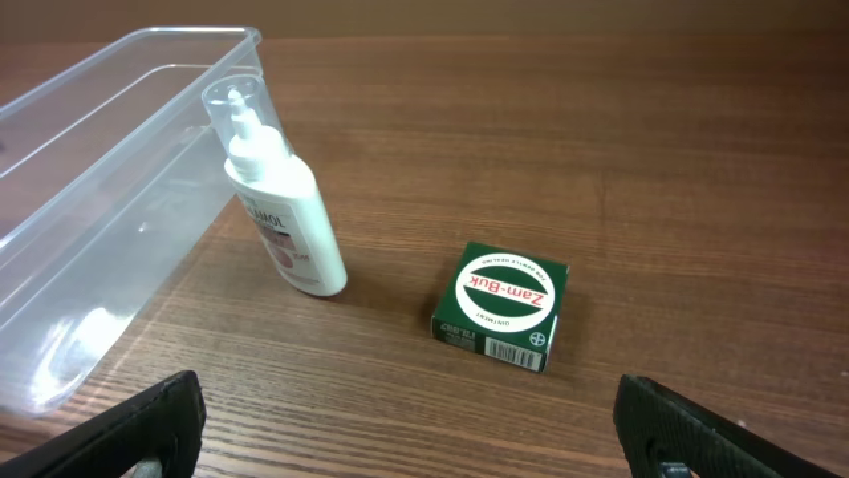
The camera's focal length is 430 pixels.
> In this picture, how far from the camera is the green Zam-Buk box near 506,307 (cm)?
about 24.2 centimetres
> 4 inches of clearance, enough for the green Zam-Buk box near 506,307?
yep
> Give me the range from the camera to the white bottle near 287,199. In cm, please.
about 22.0 centimetres
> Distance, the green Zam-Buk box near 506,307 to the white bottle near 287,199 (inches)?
about 5.2 inches
